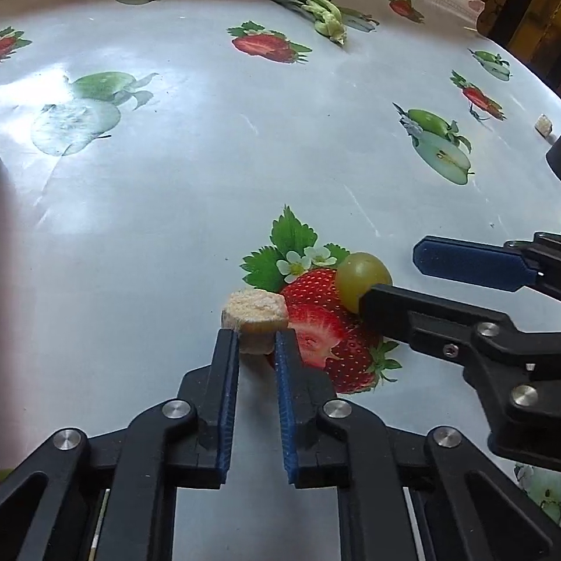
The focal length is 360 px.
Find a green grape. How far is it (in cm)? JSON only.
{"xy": [361, 271], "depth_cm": 15.0}
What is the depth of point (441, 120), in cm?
28.2
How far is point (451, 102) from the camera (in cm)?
31.1
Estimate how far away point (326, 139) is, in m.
0.226
